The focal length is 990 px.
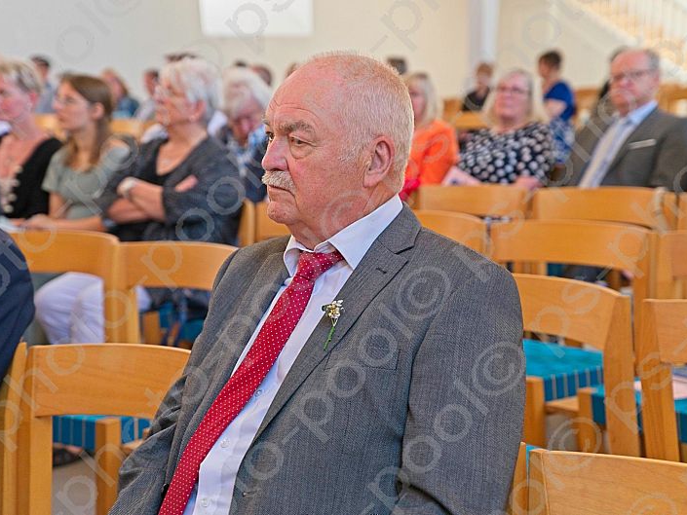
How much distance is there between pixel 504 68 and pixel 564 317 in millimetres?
9494

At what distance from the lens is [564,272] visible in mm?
3625

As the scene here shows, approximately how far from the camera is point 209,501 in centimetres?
147

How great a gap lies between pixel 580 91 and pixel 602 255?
677cm

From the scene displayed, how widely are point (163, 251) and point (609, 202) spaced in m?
1.53

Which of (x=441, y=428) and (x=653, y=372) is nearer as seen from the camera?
(x=441, y=428)

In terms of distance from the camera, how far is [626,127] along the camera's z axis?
166 inches

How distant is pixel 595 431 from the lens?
7.24 ft

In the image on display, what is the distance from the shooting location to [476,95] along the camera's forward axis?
874 cm

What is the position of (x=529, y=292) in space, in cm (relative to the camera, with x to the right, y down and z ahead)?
(39, 7, 207)

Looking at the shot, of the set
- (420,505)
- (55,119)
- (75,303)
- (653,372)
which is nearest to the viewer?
(420,505)

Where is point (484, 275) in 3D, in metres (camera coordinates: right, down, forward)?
(0.20, 0.02, 1.40)

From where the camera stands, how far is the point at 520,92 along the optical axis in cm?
458

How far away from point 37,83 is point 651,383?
313cm

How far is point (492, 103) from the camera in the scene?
490cm

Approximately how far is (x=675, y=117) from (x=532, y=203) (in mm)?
961

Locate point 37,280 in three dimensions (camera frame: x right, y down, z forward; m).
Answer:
(-1.05, 0.08, 3.45)

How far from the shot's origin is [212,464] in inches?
58.2

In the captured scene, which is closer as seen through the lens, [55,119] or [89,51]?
[55,119]

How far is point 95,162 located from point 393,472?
9.21 ft

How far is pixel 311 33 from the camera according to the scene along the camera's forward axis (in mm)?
11907

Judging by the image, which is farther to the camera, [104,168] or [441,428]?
[104,168]

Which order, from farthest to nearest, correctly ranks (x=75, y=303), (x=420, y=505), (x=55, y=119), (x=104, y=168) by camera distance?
1. (x=55, y=119)
2. (x=104, y=168)
3. (x=75, y=303)
4. (x=420, y=505)
